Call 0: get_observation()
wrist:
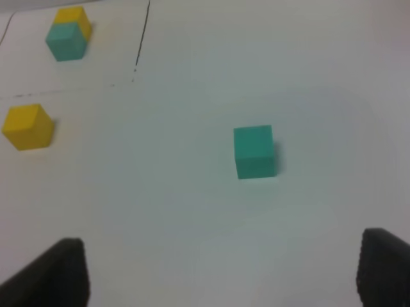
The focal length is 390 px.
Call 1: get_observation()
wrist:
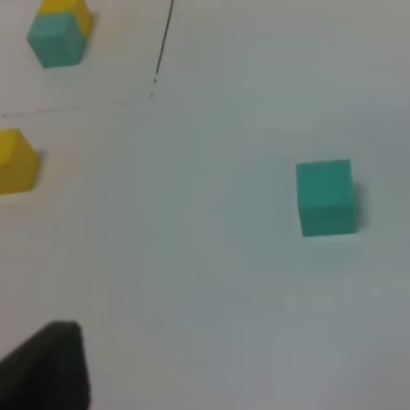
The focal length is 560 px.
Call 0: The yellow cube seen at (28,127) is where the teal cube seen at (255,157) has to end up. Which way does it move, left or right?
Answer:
left
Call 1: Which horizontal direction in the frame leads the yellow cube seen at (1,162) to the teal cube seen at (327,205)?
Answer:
right
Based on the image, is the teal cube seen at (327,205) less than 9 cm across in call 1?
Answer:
yes
